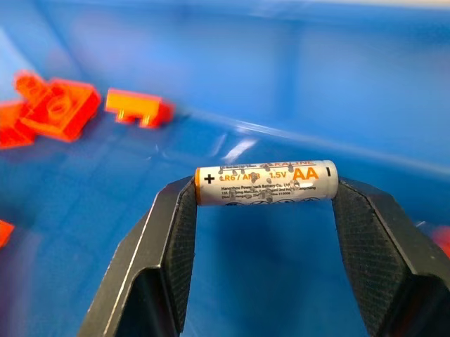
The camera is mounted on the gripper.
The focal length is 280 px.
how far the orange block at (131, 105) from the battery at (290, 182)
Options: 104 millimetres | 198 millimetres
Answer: 104 millimetres
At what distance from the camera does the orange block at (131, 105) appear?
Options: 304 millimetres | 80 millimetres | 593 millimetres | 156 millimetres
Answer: 156 millimetres
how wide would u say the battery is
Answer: 14 millimetres
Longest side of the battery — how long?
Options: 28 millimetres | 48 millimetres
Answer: 48 millimetres
